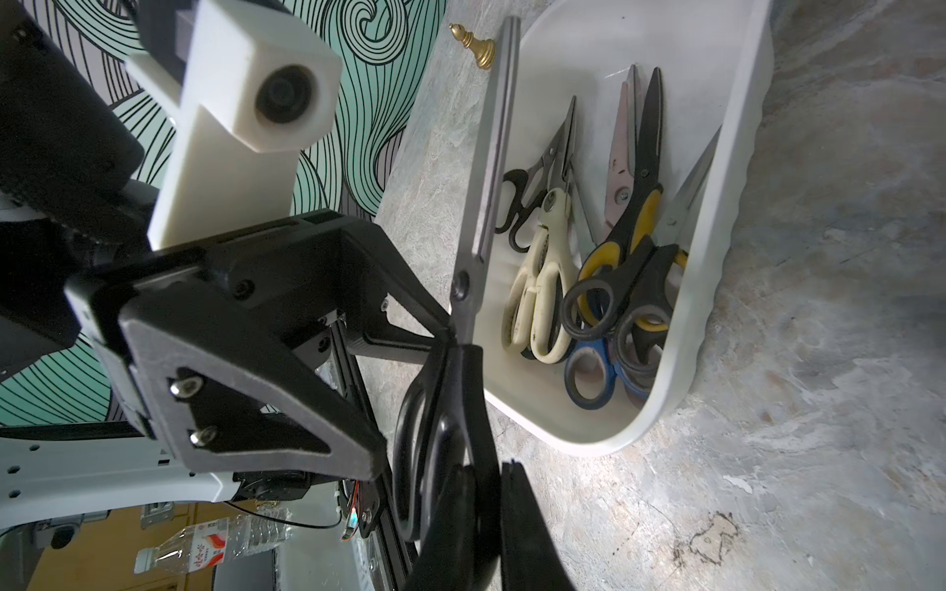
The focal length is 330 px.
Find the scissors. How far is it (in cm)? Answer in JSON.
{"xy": [547, 272], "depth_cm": 23.4}
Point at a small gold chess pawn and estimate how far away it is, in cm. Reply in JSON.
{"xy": [484, 48], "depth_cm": 36.8}
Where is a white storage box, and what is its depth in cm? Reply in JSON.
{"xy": [707, 42], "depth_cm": 20.2}
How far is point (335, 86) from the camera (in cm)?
10.8
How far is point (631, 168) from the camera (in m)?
0.23
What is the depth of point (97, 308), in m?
0.10
